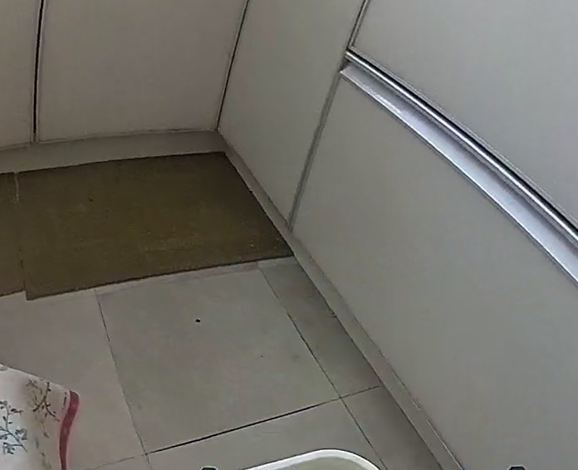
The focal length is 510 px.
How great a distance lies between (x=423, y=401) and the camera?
1.998 ft

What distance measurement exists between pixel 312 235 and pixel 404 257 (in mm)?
221

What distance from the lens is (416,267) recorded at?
60.6cm

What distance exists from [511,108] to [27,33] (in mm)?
813

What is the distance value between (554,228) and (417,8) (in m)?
0.320

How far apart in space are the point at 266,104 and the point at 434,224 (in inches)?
18.31

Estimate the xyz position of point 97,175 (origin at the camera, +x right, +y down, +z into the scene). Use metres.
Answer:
(-0.408, -0.141, 1.043)

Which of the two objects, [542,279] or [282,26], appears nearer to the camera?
[542,279]

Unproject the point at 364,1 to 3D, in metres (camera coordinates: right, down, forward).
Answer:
(0.090, -0.331, 0.659)

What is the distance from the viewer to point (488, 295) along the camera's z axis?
50.8 cm

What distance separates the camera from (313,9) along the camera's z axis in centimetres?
77.0

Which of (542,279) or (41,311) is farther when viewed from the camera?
(41,311)

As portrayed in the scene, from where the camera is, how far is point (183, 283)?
84.1 cm

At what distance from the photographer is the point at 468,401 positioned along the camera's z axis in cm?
53.9

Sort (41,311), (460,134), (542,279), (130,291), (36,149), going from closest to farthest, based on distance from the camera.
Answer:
(542,279)
(460,134)
(41,311)
(130,291)
(36,149)

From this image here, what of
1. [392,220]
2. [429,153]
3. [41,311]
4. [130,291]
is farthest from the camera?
[130,291]

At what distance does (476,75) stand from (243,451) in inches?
20.78

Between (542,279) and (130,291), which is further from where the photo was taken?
(130,291)

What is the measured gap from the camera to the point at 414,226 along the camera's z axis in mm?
606

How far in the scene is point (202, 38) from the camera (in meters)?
0.982

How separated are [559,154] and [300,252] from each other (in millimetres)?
541

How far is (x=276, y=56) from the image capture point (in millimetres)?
880

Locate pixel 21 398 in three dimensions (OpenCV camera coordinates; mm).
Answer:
(-209, 110, 340)
